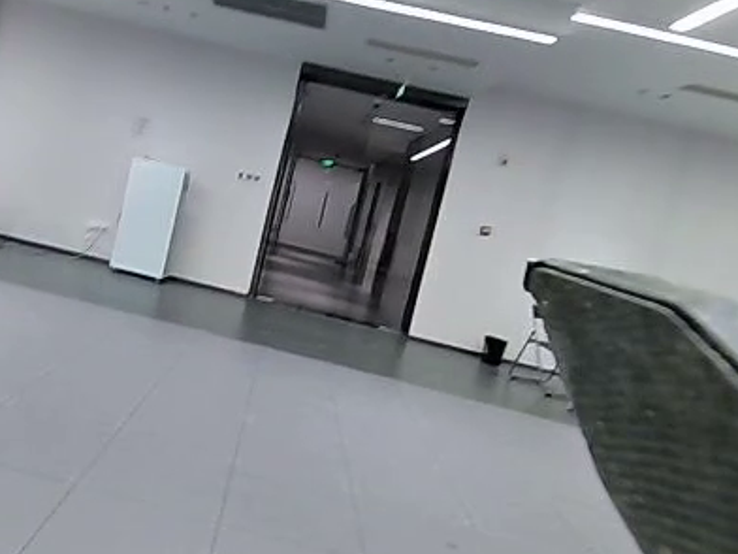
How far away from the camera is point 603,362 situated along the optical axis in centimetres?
8.2

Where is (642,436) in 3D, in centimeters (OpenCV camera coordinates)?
(3.3, 1.9, 7.5)

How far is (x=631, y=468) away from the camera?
0.078 meters

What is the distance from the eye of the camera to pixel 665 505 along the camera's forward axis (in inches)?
2.83

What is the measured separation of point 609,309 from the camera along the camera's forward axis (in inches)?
3.15

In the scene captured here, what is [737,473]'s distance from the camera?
0.061m

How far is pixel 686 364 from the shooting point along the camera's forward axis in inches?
2.64

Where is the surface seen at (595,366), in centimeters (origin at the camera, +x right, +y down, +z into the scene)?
(3.1, 1.2, 8.4)

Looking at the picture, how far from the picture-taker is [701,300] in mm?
71

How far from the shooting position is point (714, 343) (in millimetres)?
65

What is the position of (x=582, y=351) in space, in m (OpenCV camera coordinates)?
(0.030, 0.011, 0.087)

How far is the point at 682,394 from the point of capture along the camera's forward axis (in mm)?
68
